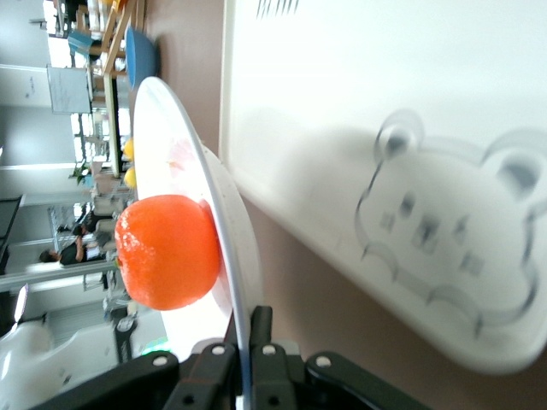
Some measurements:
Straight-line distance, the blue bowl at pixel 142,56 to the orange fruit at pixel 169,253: 67 centimetres.
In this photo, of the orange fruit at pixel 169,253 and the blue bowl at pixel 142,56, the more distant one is the blue bowl.
